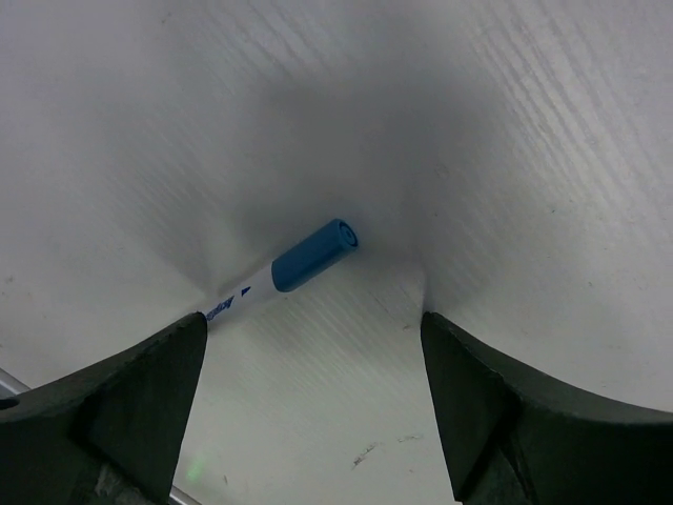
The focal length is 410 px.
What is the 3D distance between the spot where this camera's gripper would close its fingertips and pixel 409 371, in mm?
44

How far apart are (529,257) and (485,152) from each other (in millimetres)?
38

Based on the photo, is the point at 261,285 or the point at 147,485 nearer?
the point at 147,485

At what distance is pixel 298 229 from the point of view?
138mm

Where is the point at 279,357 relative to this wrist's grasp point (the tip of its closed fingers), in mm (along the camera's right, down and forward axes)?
(-18, 18, 22)

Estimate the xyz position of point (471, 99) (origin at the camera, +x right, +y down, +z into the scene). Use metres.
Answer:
(0.034, -0.042, 0.109)

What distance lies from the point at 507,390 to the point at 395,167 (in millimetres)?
68

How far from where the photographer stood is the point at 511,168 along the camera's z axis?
0.117 m

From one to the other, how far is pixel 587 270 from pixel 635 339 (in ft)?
0.114

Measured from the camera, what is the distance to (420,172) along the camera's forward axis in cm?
12.1

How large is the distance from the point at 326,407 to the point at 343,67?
0.139 m

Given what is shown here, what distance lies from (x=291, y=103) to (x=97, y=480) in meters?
0.101

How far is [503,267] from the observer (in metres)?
0.134

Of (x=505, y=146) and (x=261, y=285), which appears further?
(x=261, y=285)

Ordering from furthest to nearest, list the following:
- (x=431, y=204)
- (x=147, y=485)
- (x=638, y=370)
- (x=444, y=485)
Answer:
(x=444, y=485) → (x=638, y=370) → (x=431, y=204) → (x=147, y=485)

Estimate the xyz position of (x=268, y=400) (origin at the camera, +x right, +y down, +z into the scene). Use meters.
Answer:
(-0.034, 0.066, 0.186)

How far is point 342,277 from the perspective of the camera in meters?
0.145

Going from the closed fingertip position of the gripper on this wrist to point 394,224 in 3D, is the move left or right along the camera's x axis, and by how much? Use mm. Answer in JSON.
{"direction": "right", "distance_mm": 25}

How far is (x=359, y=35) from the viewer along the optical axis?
0.346ft

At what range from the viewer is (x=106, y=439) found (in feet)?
0.268

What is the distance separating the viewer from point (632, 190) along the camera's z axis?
11.5 cm

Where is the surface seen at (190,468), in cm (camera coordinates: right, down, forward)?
(-8.5, 11.9, 22.7)

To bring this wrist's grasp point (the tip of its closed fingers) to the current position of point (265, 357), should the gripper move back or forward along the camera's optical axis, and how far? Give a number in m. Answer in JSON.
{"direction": "forward", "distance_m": 0.024}

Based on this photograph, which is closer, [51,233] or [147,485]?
[147,485]

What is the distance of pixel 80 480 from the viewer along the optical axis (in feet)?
0.240

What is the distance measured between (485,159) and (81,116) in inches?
4.94

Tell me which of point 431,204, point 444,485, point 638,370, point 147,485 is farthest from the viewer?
point 444,485
